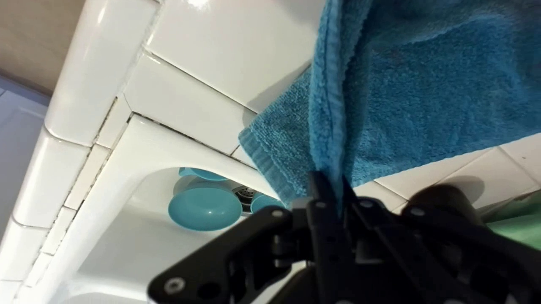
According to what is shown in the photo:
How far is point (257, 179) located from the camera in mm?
330

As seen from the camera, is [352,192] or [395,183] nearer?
[352,192]

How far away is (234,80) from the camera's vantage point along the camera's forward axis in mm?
249

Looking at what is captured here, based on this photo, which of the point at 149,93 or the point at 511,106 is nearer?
the point at 149,93

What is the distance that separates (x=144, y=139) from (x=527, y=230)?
0.446 meters

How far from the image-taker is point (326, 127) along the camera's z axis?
0.528ft

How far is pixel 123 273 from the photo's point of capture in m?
0.554

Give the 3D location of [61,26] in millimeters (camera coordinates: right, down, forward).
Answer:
(-765, -465, 1125)

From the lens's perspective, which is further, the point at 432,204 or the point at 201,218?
the point at 201,218

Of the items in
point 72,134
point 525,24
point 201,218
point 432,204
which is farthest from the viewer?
point 201,218

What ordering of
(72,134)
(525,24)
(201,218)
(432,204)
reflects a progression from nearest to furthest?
(525,24)
(72,134)
(432,204)
(201,218)

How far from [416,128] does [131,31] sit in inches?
10.01

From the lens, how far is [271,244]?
0.116 m

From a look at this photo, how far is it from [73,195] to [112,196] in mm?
40

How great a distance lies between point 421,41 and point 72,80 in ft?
0.892

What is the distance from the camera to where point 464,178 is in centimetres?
36.0

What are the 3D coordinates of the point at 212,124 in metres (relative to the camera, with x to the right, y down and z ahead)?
(-0.054, -0.027, 0.278)

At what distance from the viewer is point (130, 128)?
0.275 metres

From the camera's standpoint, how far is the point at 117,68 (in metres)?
0.236

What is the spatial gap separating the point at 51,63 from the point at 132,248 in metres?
1.027

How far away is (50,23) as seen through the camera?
1.119m

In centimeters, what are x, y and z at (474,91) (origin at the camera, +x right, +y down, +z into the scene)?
(17.6, -5.5, 27.1)

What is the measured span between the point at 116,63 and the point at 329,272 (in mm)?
225
